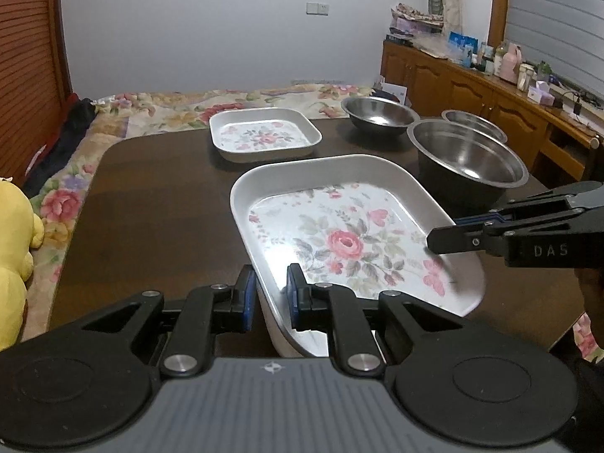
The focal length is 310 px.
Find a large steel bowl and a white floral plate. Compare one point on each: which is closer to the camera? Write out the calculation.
Large steel bowl: at (453, 176), depth: about 30.0 cm
White floral plate: at (251, 135), depth: about 45.9 cm
Depths: 30.0 < 45.9
Closer: large steel bowl
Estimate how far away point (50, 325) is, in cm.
18.6
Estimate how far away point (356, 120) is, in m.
0.451
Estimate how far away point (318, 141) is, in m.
0.412
